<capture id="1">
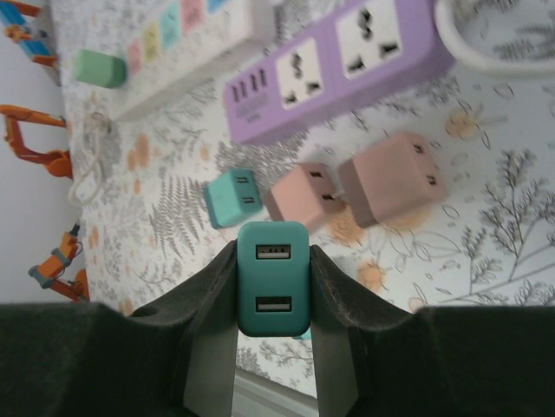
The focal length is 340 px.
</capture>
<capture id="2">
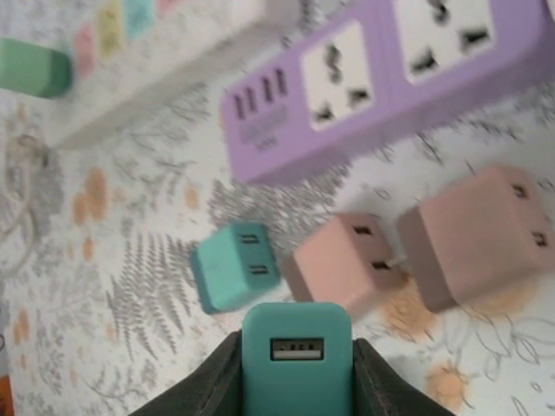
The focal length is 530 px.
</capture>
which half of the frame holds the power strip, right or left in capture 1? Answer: Right.
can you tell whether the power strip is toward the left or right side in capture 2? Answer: Right.
